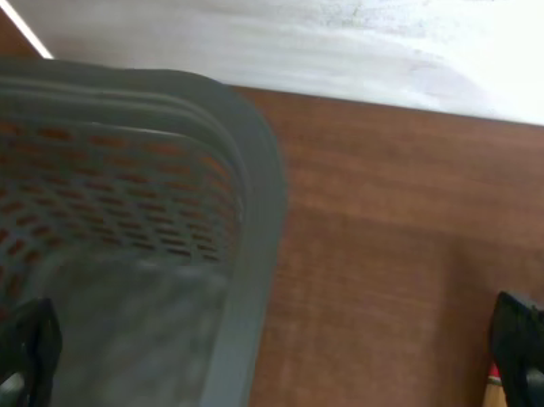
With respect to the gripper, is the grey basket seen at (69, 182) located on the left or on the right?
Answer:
left
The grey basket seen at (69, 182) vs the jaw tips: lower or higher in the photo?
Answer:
higher
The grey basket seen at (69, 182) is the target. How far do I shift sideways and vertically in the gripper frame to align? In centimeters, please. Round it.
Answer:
left by 15 cm, down by 8 cm
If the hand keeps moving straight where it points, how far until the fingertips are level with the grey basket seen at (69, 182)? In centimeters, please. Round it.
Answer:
22 cm
